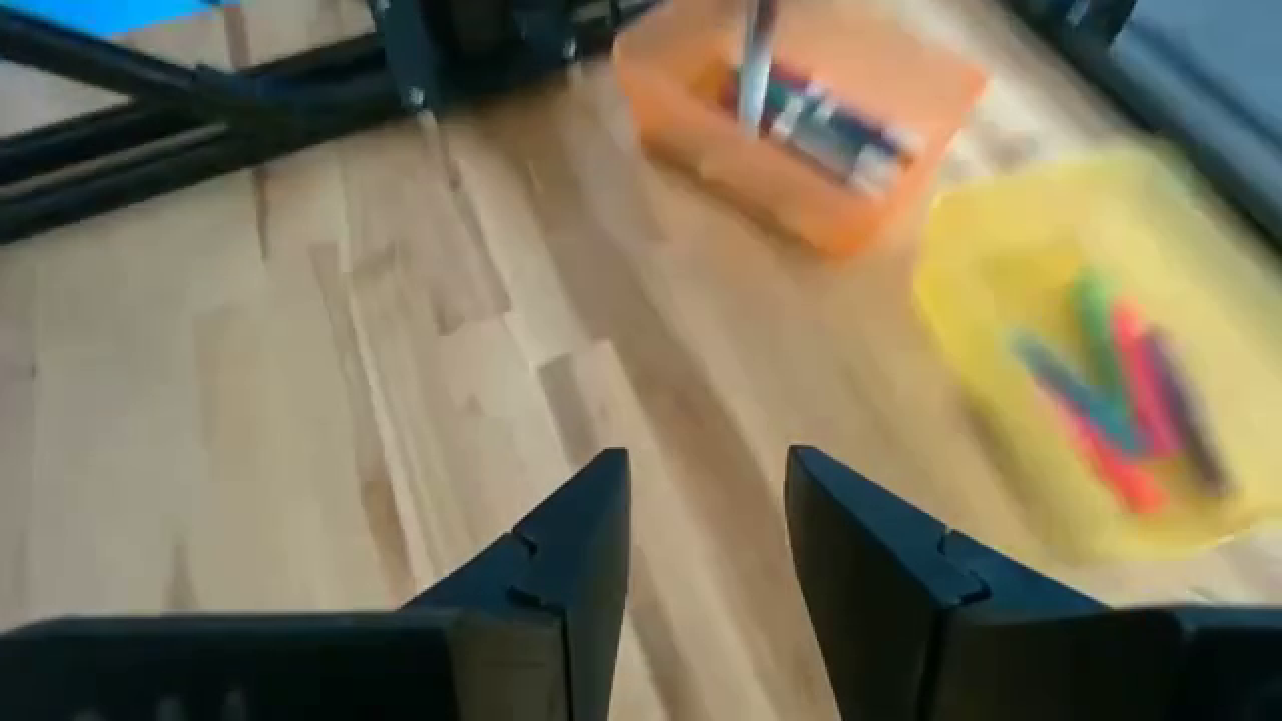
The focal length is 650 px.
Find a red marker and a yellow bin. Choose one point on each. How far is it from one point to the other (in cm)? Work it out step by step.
Red marker: at (1154, 419), depth ≈ 31.9 cm
Yellow bin: at (1110, 211), depth ≈ 35.1 cm
Gap across the image ≈ 11.1 cm
Depth gap = 35.1 - 31.9 = 3.2 cm
Distance = √(gap across the image² + depth gap²) = √(11.1² + 3.2²) = 11.6 cm
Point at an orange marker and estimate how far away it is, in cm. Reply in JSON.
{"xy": [1132, 483], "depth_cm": 30.7}
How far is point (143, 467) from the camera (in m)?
0.34
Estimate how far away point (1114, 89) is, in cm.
42.3
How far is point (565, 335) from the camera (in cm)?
36.5
